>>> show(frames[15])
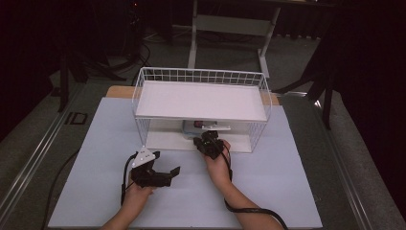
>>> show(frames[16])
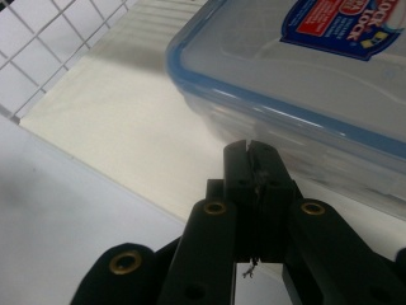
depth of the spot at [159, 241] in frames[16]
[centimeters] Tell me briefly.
Maybe 14.5 cm.
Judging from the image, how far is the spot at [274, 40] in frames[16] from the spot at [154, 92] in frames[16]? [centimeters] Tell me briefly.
10.0 cm
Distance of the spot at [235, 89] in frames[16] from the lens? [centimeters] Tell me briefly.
About 9.3 cm.
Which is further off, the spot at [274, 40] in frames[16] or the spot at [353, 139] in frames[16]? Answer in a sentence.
I think the spot at [274, 40] in frames[16].
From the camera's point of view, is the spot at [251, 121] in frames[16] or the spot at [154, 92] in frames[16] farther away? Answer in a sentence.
It would be the spot at [154, 92] in frames[16].
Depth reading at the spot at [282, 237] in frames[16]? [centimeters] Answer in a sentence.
The camera is 7.6 cm from the spot at [282, 237] in frames[16].
